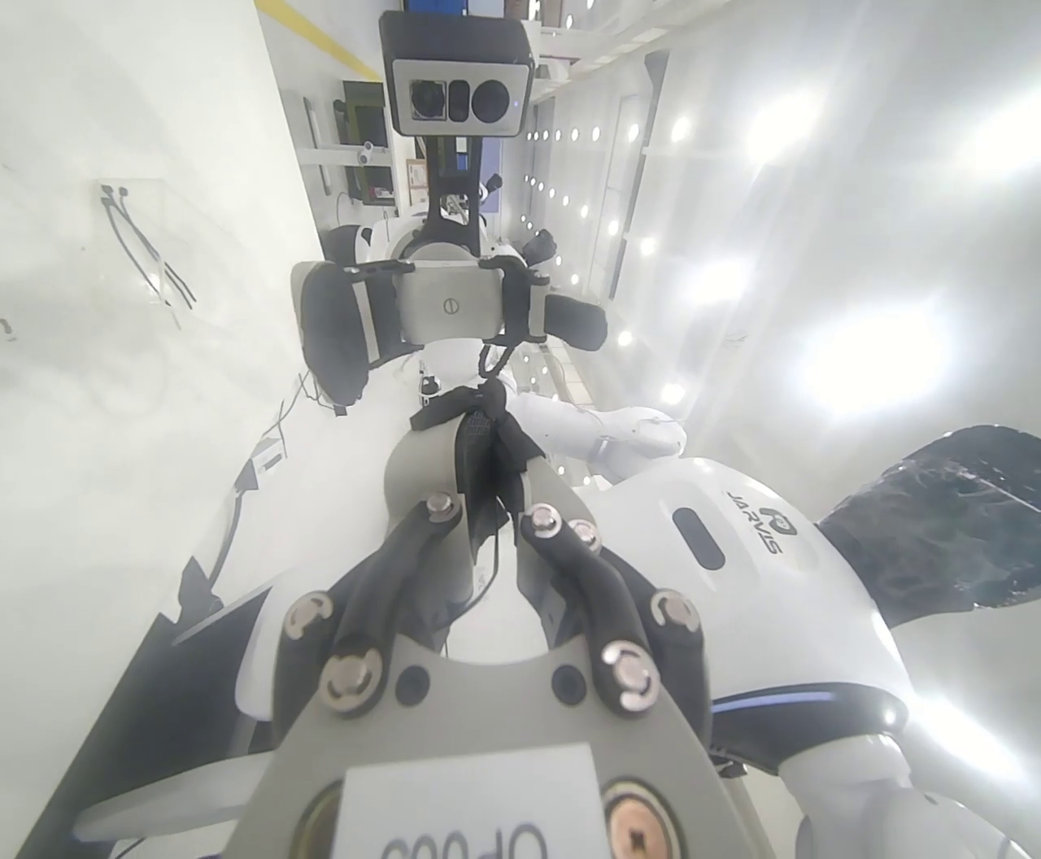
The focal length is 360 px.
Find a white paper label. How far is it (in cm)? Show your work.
Location: (533, 804)
Edges: (341, 801), (600, 801)
Size in pixels = 600 − 341 = 259 px
True size ≈ 3.2 cm
Distance from the camera = focal length × true size ÷ size in pixels = 360 × 3.2 ÷ 259 = 4.4 cm
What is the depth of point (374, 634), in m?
0.062
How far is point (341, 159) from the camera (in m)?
1.832
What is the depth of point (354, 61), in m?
3.050
